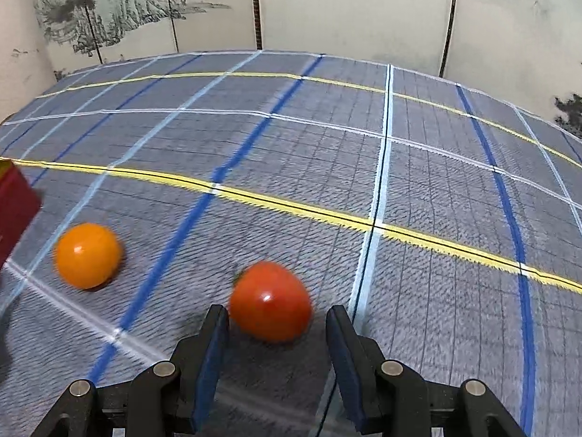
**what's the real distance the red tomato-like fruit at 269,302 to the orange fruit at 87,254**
9.6 cm

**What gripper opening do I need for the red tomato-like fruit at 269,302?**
3.3 cm

